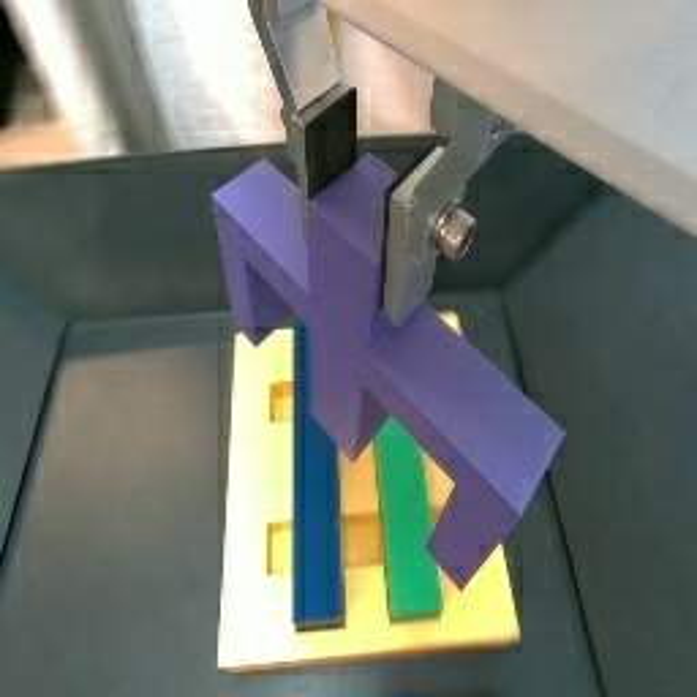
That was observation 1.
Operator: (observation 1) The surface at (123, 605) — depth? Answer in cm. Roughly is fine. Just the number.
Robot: 38
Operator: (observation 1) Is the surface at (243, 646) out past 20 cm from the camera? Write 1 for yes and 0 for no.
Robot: 1
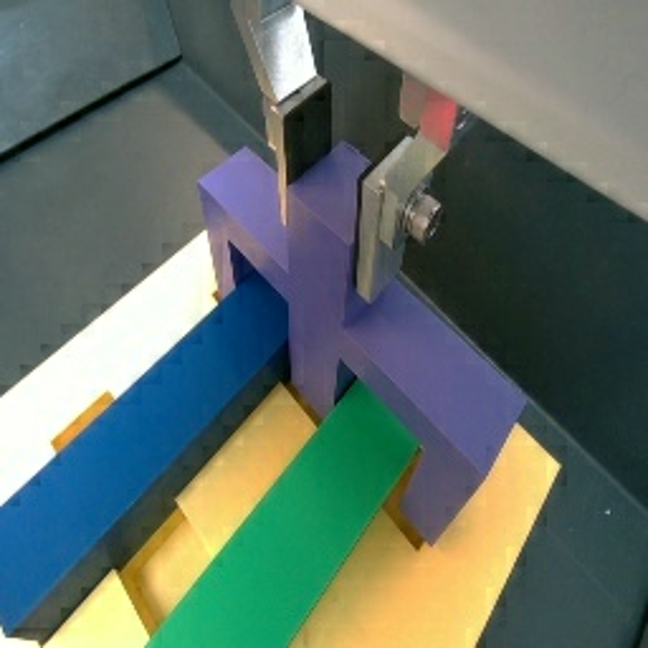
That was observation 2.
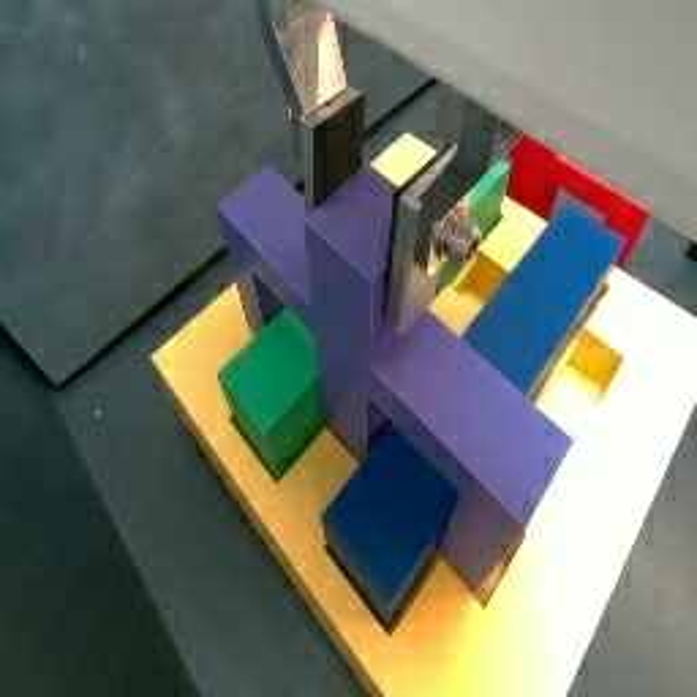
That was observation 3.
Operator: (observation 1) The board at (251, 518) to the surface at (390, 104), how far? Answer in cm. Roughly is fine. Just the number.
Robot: 39
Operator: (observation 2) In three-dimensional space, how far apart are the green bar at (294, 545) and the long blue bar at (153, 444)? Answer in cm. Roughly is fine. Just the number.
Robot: 7
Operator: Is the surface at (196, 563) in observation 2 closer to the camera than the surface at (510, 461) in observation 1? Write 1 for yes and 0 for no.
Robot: 0
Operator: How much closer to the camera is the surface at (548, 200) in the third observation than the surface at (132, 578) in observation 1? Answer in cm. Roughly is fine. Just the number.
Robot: 7
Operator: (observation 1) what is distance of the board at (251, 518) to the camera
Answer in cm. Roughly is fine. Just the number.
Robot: 36
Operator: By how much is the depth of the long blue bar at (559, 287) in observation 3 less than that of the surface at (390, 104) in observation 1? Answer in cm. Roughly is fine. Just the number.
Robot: 30
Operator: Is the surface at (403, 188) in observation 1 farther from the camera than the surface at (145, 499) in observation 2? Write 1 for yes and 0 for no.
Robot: 0
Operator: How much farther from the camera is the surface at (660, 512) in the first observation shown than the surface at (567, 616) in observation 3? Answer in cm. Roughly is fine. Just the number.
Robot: 17
